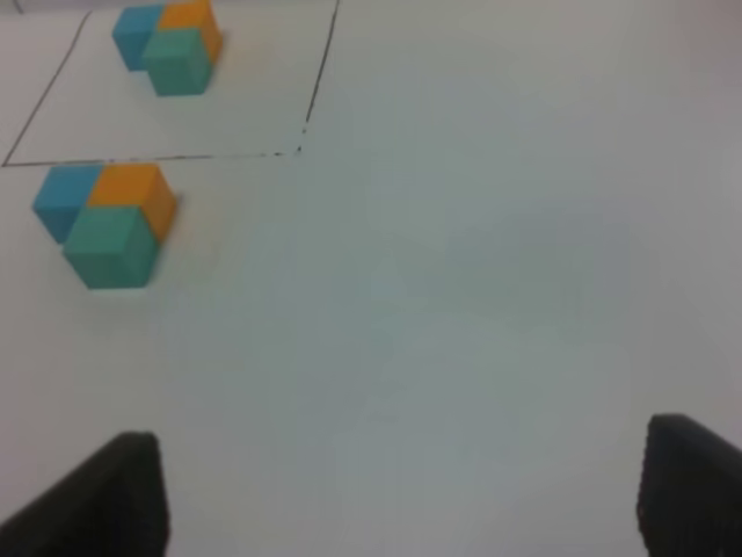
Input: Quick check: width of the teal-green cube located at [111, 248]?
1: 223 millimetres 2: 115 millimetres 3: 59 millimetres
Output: 3
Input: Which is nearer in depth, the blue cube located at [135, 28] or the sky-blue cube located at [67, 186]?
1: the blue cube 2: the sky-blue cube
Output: 2
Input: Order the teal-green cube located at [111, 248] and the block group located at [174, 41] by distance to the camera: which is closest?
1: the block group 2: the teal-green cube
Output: 2
